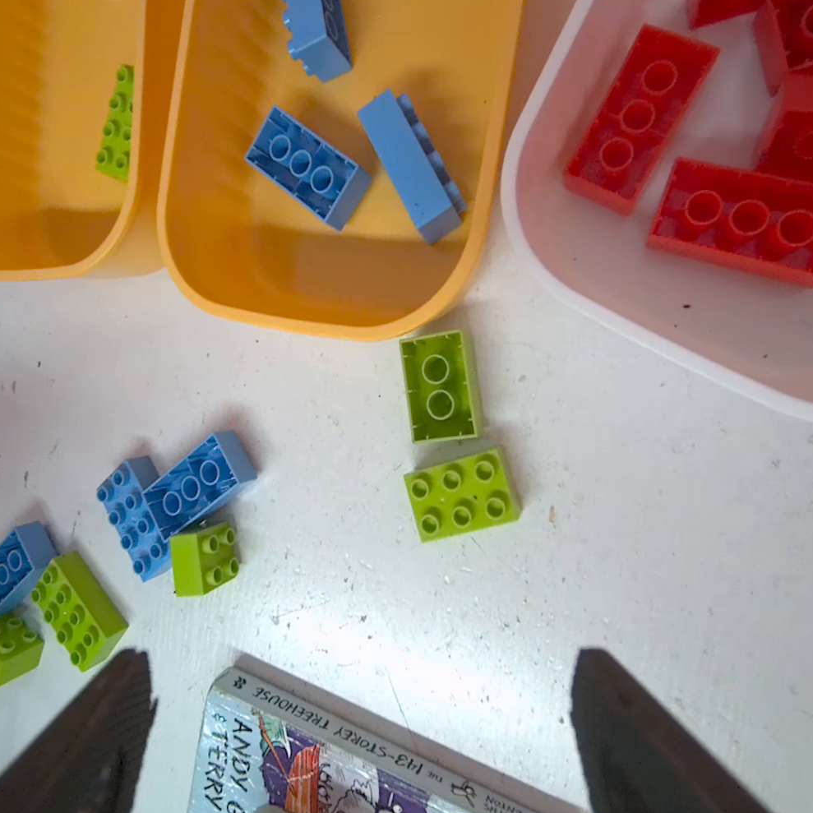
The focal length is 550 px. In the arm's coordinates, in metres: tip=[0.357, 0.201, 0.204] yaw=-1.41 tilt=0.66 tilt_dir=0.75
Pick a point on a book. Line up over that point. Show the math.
Book: at (339, 763)
Going straight down, the gripper lands at: (497, 508)
Gap right in the picture: about -0.081 m
Gap up in the picture: about -0.125 m
Picture right, in the arm's axes = (cos(yaw), sin(yaw)) = (cos(-1.41), sin(-1.41)) = (0.160, -0.987)
Picture up, in the arm's axes = (-sin(yaw), cos(yaw)) = (0.987, 0.160)
Move = gap right * picture right + gap up * picture up = -0.081 * (0.160, -0.987) + (-0.125) * (0.987, 0.160) = (-0.136, 0.060) m
Goal = tip + move = (0.357, 0.201) + (-0.136, 0.060) = (0.221, 0.261) m
Distance to move = sqrt((-0.136)^2 + 0.060^2) = 0.149 m
Lined up before the move (within 0.02 m)? 0.149 >= 0.02, so no
